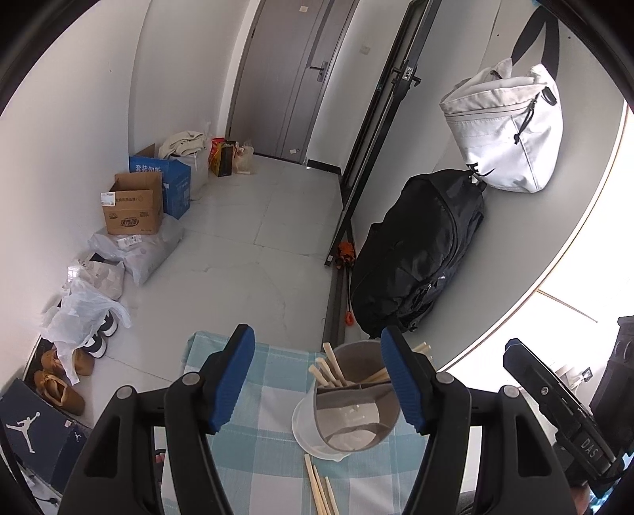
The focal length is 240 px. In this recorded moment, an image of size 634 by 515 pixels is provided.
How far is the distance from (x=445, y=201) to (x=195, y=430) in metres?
0.512

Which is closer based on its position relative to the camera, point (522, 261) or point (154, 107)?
point (522, 261)

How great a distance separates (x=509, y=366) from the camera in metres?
0.105

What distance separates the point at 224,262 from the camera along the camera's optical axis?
1.081 meters

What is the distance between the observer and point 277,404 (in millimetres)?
332

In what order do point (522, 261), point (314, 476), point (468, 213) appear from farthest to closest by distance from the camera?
1. point (468, 213)
2. point (522, 261)
3. point (314, 476)

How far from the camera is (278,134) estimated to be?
2.125m

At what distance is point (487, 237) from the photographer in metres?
0.425

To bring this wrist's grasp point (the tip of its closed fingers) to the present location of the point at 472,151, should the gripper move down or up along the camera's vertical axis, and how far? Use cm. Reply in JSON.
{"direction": "up", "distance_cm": 23.8}

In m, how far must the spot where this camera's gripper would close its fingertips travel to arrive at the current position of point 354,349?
0.136

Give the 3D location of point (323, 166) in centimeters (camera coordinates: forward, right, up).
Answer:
(232.8, 7.4, 106.0)

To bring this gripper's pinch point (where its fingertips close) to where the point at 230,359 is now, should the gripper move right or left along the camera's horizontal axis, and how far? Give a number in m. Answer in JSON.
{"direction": "left", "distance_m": 0.034}

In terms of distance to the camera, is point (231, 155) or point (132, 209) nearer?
point (132, 209)

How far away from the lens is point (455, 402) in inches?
2.48

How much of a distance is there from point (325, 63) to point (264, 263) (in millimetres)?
1907

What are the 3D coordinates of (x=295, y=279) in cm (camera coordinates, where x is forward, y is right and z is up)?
(113.6, -9.7, -4.2)

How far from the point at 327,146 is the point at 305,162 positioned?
0.281 m

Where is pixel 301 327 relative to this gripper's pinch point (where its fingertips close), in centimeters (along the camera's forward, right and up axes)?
(82.5, -5.9, -19.2)

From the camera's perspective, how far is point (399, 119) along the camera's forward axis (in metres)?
1.015

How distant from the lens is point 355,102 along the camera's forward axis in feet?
6.081

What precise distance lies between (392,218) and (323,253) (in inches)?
30.38

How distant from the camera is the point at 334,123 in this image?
2025mm

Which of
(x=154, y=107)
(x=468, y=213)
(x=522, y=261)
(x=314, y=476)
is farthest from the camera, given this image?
(x=154, y=107)

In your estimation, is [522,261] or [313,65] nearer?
[522,261]

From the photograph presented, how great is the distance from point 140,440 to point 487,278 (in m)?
0.549

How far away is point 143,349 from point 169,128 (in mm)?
1308

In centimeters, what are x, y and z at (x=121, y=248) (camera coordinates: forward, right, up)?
(78.0, -81.5, 9.2)
